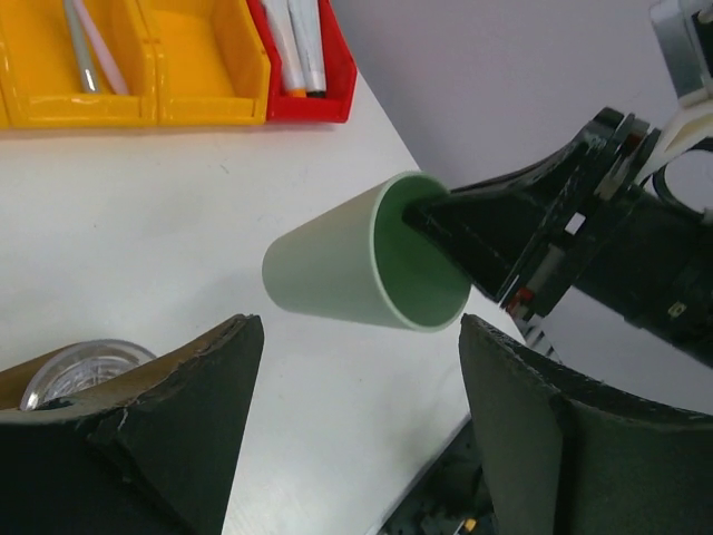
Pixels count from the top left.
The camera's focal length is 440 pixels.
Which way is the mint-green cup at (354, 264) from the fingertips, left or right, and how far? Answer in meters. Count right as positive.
-0.002
